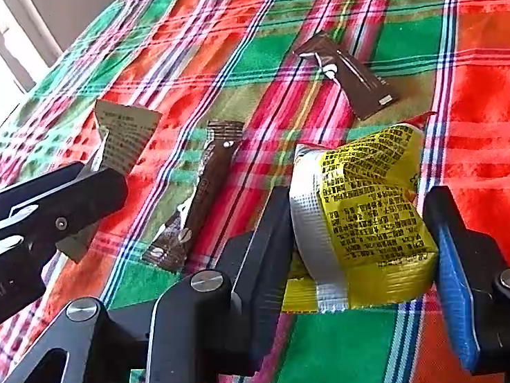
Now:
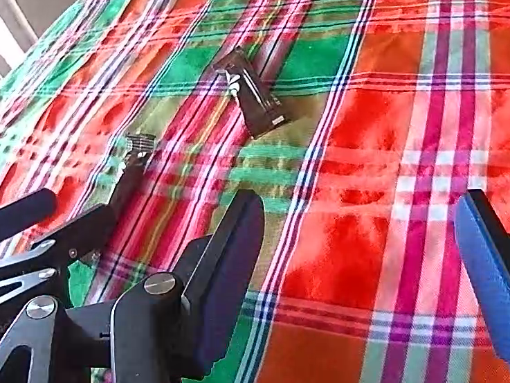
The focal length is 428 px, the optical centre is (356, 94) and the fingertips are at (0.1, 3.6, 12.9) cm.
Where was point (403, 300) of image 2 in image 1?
out of view
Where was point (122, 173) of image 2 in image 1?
[204, 165]
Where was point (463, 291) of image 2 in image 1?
out of view
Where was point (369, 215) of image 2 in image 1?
out of view
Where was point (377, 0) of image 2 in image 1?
out of view
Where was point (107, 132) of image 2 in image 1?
[176, 126]
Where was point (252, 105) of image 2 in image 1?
[355, 86]
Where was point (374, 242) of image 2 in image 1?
out of view
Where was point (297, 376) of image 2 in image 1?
[459, 370]
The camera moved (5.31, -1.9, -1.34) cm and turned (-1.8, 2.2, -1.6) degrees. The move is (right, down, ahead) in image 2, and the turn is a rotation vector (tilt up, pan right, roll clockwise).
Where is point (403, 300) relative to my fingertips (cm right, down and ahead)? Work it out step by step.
Same point in image 1: out of view, so can't triangulate
Depth ≈ 15.9 cm
Right of the camera ≈ 1.9 cm
Down from the camera ≈ 8.4 cm
From the fingertips = (right, down, depth) - fingertips = (1.9, 8.4, 15.9) - (0.1, 3.6, 12.9) = (1.8, 4.8, 3.0) cm
Between the fingers? no
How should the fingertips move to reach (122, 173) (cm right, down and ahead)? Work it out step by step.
Same point in image 1: (204, 165)
Lens distortion: too large to triangulate
Depth ≈ 22.9 cm
Right of the camera ≈ -14.3 cm
Down from the camera ≈ 4.8 cm
From the fingertips = (right, down, depth) - fingertips = (-14.3, 4.8, 22.9) - (0.1, 3.6, 12.9) = (-14.4, 1.2, 10.0) cm
Between the fingers? no
